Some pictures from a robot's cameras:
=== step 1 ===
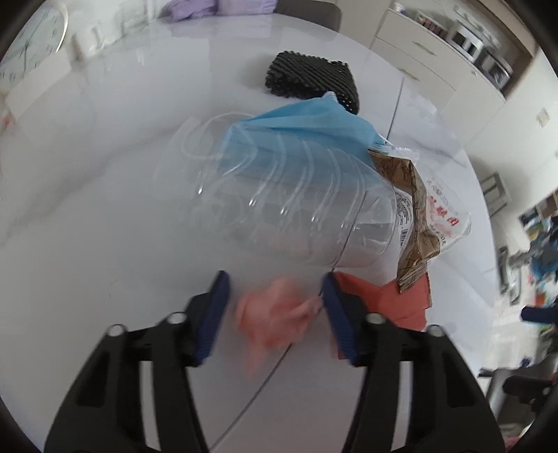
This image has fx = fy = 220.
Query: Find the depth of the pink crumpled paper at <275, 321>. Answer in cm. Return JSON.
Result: {"answer_cm": 11}
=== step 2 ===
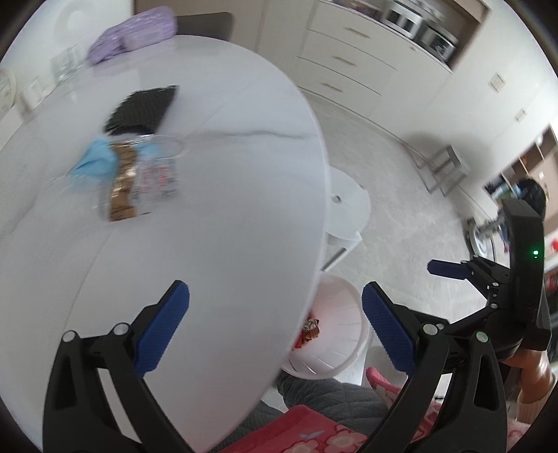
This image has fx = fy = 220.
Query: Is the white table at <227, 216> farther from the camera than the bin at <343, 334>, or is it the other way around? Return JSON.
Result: {"answer": "bin"}
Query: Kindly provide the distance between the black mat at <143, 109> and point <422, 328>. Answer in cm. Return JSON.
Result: {"answer_cm": 41}
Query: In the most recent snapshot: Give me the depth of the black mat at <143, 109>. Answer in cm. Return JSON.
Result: {"answer_cm": 26}
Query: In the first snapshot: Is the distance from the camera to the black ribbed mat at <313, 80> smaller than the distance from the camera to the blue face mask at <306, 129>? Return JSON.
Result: {"answer": false}
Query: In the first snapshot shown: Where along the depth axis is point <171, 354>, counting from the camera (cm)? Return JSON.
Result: {"answer_cm": 6}
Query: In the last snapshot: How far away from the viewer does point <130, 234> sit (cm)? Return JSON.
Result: {"answer_cm": 21}
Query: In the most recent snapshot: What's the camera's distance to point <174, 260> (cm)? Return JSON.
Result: {"answer_cm": 21}
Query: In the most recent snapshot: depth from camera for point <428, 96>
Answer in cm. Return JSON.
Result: {"answer_cm": 121}
